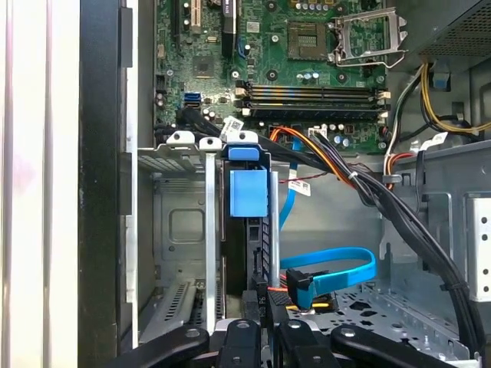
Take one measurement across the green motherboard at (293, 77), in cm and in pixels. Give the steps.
Real span ≈ 24.1 cm
Endpoints: (156, 77), (384, 77)
Span in pixels = 384 − 156 = 228 px
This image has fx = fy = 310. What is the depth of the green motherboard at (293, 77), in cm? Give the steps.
Depth = focal length × real span ÷ span in pixels = 310 × 24.1 ÷ 228 = 32.8 cm
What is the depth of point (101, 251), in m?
0.147
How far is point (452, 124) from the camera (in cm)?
34.2
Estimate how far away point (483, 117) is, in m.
0.331
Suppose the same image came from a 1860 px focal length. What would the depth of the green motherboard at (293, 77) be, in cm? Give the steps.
Depth = focal length × real span ÷ span in pixels = 1860 × 24.1 ÷ 228 = 196.6 cm
